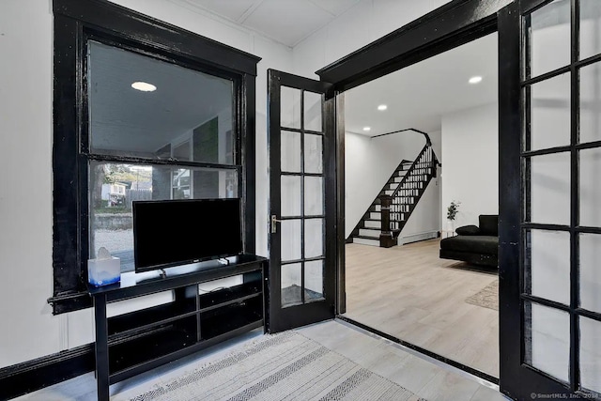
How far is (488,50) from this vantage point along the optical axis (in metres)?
3.59

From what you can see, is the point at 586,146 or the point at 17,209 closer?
the point at 586,146

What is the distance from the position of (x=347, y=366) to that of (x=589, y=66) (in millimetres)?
2166

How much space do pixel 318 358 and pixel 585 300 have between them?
1.57m

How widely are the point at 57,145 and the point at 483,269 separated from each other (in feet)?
17.7

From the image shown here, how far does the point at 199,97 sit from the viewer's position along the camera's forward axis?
8.56 ft

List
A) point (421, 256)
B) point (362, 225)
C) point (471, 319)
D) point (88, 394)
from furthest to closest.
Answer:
point (362, 225)
point (421, 256)
point (471, 319)
point (88, 394)

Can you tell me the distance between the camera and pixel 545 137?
62.9 inches

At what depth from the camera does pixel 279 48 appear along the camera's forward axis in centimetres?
311

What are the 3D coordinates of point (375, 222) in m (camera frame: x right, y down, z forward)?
(1.91, 0.55, 7.63)

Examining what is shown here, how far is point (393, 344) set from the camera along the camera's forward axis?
2359 mm

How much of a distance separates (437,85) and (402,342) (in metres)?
4.00

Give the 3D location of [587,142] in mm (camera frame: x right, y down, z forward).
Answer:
(1370, -278, 1426)

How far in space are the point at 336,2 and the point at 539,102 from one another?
1.77 meters

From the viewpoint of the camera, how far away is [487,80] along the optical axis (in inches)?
177

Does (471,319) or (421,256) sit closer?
(471,319)

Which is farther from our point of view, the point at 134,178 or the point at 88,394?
the point at 134,178

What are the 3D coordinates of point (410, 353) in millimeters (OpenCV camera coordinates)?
(825, 1144, 2230)

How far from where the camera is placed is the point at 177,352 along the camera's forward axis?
1.99 meters

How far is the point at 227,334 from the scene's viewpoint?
2.23 meters

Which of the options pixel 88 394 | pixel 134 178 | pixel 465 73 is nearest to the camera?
pixel 88 394

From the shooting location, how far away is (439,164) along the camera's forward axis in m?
8.73

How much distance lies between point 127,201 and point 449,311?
311 cm
